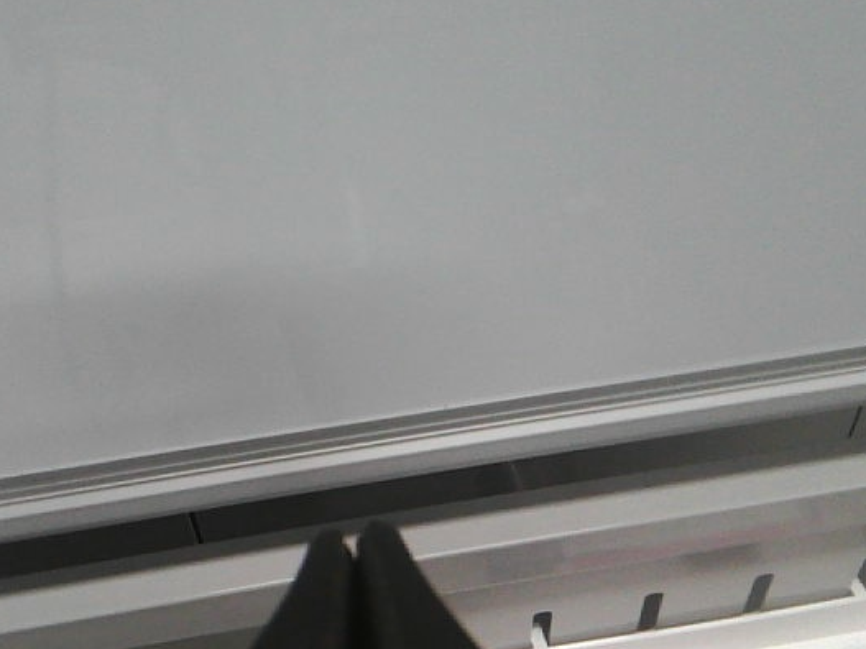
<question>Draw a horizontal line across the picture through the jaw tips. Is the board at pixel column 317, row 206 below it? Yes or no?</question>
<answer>no</answer>
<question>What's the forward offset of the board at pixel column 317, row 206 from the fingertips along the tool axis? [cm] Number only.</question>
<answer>10.9</answer>
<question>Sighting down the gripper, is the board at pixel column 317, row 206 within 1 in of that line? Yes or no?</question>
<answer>no</answer>
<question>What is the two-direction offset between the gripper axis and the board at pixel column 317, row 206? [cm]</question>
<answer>left by 0.9 and up by 3.8</answer>
